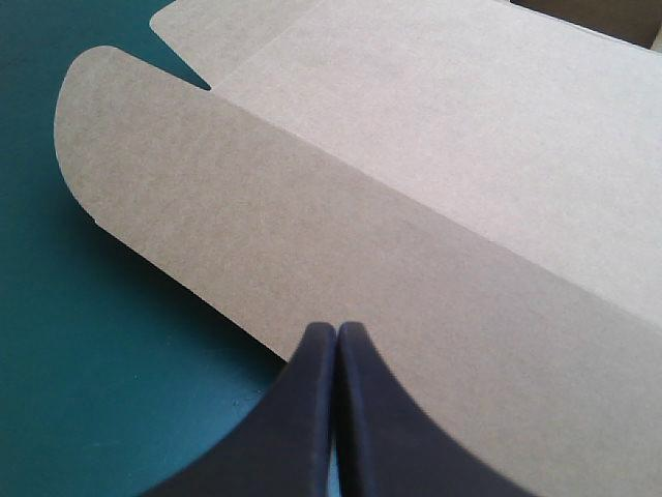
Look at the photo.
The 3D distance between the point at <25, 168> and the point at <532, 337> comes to 0.338 metres.
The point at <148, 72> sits 0.320 metres from the camera.
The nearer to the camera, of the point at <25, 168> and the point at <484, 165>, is the point at <484, 165>.
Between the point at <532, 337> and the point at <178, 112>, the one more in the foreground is the point at <532, 337>.
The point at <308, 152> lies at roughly 0.278 metres from the camera.
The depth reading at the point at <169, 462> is 0.235 metres.
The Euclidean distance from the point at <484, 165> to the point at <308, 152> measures 0.096 metres.
